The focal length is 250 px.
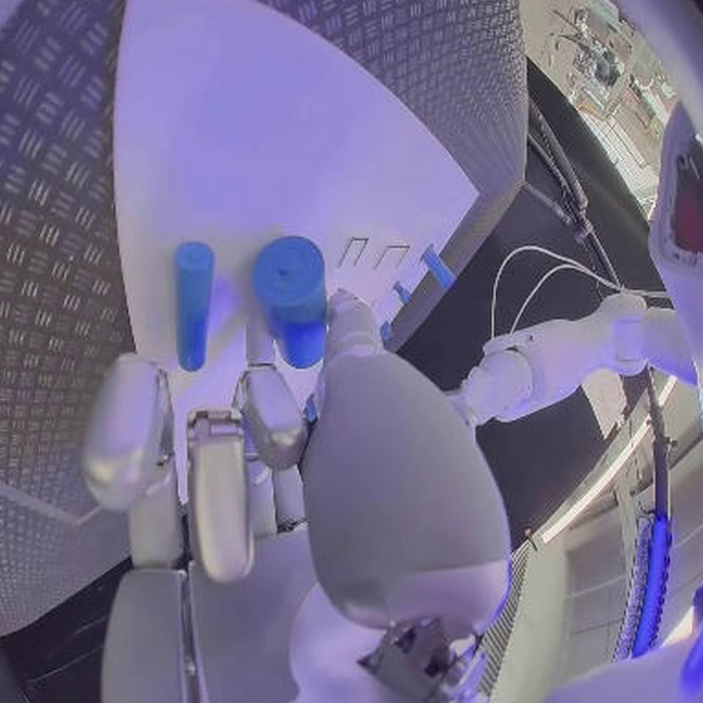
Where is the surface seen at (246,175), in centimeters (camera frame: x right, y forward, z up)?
(-3.7, 8.0, 5.4)

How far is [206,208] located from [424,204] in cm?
18.6

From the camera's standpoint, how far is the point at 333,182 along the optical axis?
0.115m

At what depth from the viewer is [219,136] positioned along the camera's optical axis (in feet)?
0.206

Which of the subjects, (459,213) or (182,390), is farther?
(459,213)

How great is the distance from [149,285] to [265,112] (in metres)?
0.067

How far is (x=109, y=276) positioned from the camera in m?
0.061

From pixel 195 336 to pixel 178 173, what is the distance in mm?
52

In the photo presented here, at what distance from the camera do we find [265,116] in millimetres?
70

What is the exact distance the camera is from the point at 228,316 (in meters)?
0.122

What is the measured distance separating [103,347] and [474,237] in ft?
1.992

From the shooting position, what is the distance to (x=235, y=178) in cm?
7.7

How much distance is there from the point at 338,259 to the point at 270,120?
0.297 ft

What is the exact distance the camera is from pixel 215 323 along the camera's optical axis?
11.8 cm

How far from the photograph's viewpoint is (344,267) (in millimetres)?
154

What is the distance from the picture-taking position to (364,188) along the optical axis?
0.442ft

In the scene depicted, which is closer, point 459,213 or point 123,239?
point 123,239

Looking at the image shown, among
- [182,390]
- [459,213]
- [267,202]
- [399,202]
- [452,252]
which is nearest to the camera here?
[267,202]

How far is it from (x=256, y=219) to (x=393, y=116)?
8.4 cm

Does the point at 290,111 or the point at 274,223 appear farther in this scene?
the point at 274,223

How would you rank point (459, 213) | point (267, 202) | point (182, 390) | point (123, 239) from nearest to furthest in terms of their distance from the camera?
1. point (123, 239)
2. point (267, 202)
3. point (182, 390)
4. point (459, 213)

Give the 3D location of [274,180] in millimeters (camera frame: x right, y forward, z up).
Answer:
(-30, 90, 57)

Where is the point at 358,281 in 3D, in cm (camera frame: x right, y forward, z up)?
(0.6, 17.8, 4.0)
